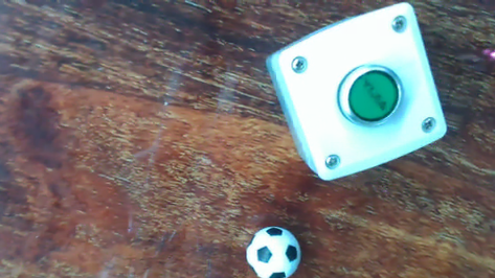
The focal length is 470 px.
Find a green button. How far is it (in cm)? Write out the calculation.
Position in the image: (374, 95)
Opposite edges: (355, 115), (392, 77)
Size in pixels = sqrt((392 - 355)^2 + (115 - 77)^2) = 53 px
Physical size ≈ 2.5 cm
Distance from the camera = focal length * physical size / size in pixels = 470 * 2.5 / 53 = 22.2 cm
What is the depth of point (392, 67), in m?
0.234
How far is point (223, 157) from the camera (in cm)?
31.5
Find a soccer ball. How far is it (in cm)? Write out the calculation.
Position in the image: (274, 250)
Opposite edges: (251, 242), (298, 266)
Size in pixels = sqrt((298 - 251)^2 + (266 - 242)^2) = 53 px
Physical size ≈ 3.4 cm
Distance from the camera = focal length * physical size / size in pixels = 470 * 3.4 / 53 = 30.2 cm
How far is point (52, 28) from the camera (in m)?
0.292
